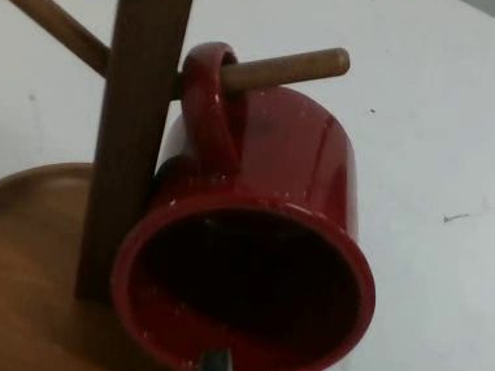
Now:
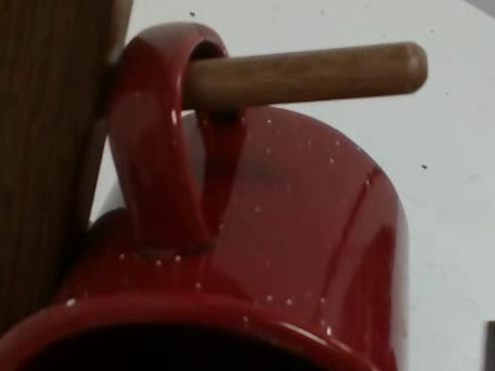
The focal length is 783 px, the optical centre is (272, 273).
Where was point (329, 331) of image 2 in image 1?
[312, 207]
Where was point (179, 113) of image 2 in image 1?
[219, 96]
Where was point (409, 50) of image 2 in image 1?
[339, 53]
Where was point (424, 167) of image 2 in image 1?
[372, 111]
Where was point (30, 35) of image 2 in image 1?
[138, 63]
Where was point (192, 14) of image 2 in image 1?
hidden
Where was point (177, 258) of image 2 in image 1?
[223, 176]
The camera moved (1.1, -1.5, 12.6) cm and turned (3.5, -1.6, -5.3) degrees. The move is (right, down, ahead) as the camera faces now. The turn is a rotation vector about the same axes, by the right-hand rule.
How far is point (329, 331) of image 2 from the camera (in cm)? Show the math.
In image 1: (312, 207)
Lens distortion: small
Without the rotation = (312, 207) rotated by (-3.5, 1.6, 5.3) degrees = (337, 260)
Parallax in y = 260 − 331 = -71 px
Pixels from centre = 260 − 273 = -13 px
Depth = (focal length × move down − pixels from centre × move ahead) / parallax = (783 × (-1.5) − (-13) × 12.6) / (-71) = (-1174.5 − (-163.8)) / (-71) = -1010.7 / (-71) = 14.2 cm
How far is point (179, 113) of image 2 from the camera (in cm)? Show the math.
In image 1: (219, 96)
Lens distortion: small
Without the rotation = (219, 96) rotated by (-3.5, 1.6, 5.3) degrees = (256, 143)
Parallax in x = 256 − 179 = 77 px
Pixels from centre = 256 − 272 = -16 px
Depth = (focal length × move right − pixels from centre × move ahead) / parallax = (783 × 1.1 − (-16) × 12.6) / 77 = (861.3 − (-201.6)) / 77 = 1062.9 / 77 = 13.8 cm
